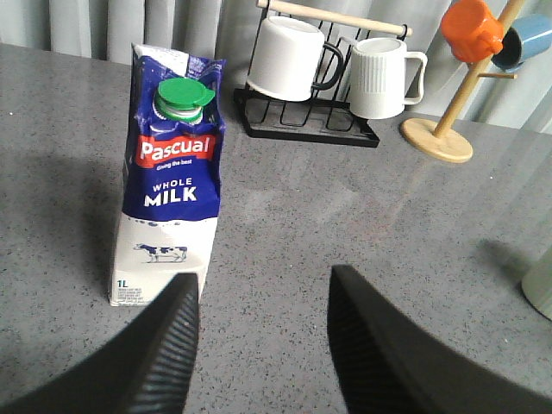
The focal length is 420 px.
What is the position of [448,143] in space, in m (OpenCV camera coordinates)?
(0.305, -0.078, 0.752)

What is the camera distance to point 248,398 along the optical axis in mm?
317

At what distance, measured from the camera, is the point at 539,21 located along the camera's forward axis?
0.659 metres

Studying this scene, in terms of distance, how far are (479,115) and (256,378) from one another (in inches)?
29.77

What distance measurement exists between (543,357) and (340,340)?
0.417 meters

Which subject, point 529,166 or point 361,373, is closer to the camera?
point 361,373

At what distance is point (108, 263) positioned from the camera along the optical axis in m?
0.380

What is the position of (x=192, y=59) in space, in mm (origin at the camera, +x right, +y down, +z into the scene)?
(-59, -90, 298)

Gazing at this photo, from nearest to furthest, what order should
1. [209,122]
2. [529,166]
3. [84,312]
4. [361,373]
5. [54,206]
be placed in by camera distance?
[361,373] → [209,122] → [84,312] → [54,206] → [529,166]

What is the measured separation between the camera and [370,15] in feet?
2.361

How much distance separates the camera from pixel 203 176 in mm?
290

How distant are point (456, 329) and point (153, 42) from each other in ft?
1.960

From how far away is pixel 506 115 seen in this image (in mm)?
882

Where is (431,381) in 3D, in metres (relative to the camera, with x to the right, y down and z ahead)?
(0.024, 0.030, 0.067)

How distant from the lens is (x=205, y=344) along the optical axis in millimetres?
342

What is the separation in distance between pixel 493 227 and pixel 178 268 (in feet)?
1.478

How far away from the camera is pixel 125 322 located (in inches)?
13.31

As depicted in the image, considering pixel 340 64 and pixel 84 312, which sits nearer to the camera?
pixel 84 312

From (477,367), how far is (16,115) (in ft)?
1.899

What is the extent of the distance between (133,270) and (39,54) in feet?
1.594

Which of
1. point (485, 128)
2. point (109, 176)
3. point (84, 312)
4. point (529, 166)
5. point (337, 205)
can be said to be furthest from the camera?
point (485, 128)

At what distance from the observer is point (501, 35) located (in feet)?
2.037

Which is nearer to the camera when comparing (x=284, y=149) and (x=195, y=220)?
(x=195, y=220)
